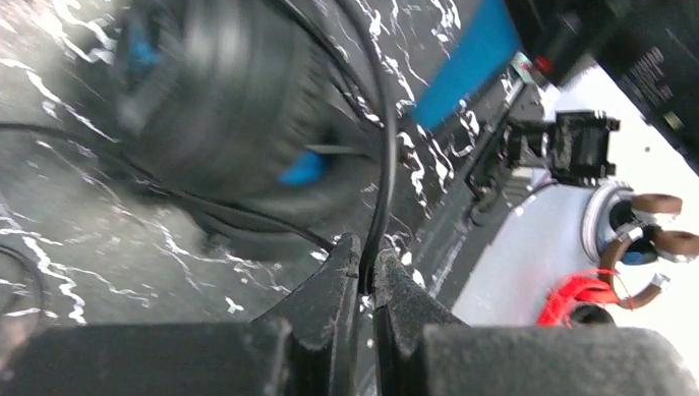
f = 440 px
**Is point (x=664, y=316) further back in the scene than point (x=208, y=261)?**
yes

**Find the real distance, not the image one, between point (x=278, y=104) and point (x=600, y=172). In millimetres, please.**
around 417 mm

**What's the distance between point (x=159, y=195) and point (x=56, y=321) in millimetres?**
around 93 mm

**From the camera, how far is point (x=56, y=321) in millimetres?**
around 268 mm

